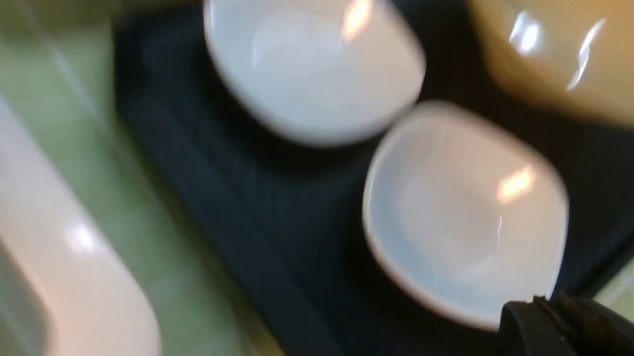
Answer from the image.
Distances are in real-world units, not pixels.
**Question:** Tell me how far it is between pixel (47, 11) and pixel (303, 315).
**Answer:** 22.6cm

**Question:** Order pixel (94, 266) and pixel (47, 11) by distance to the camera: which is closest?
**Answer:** pixel (94, 266)

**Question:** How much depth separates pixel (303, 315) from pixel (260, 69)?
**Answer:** 7.7cm

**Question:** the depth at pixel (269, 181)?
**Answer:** 31.5cm

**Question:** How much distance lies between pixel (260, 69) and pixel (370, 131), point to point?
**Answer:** 7.7cm

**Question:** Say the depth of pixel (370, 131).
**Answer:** 34.5cm

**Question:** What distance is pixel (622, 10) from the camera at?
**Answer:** 43.7cm

